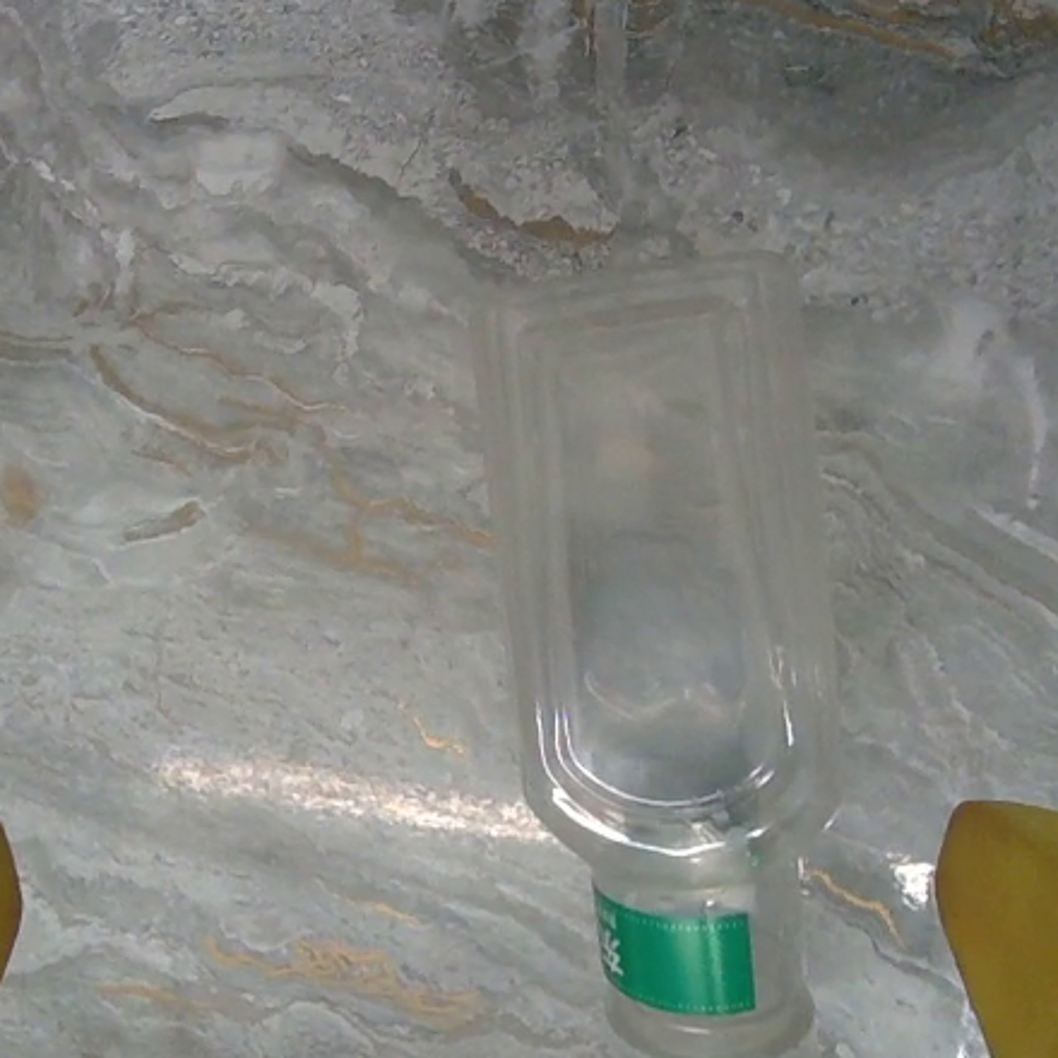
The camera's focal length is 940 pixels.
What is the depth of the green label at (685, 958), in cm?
17.1
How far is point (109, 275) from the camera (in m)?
0.240
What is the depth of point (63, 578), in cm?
25.1
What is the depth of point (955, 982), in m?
0.201
